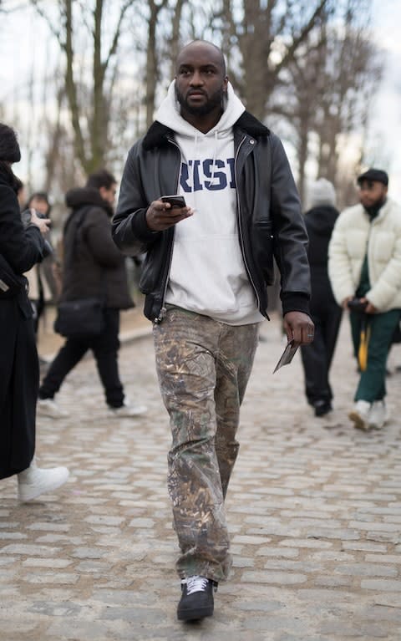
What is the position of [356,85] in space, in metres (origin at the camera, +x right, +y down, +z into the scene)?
(4.84, -7.29, 30.92)

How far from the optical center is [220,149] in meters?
4.05

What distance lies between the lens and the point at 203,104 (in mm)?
3996

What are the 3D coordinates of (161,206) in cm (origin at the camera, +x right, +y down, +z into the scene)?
(-14, -41, 363)

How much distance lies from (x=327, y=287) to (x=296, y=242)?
487 centimetres

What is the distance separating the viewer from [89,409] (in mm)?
9109

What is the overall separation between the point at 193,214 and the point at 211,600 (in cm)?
147

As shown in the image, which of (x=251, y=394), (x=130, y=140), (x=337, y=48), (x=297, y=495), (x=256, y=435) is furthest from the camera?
(x=130, y=140)

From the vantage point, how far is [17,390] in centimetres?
508

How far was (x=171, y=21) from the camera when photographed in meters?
17.1

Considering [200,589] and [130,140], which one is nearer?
[200,589]

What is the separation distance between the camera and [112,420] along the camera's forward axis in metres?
8.53

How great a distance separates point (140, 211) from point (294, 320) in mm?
737

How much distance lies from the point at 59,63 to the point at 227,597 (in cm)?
2493

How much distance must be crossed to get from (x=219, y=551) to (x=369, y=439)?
4194mm

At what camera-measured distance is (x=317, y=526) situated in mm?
5020

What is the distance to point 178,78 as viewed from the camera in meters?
4.05

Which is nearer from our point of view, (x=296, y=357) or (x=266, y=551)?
(x=266, y=551)

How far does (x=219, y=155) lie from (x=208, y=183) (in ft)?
0.44

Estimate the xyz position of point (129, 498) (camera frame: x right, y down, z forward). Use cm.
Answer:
(-40, 100, 562)

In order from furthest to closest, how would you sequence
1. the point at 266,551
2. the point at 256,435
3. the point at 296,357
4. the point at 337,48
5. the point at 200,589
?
the point at 337,48
the point at 296,357
the point at 256,435
the point at 266,551
the point at 200,589

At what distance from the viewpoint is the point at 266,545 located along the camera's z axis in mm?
4691

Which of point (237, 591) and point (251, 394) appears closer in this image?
point (237, 591)
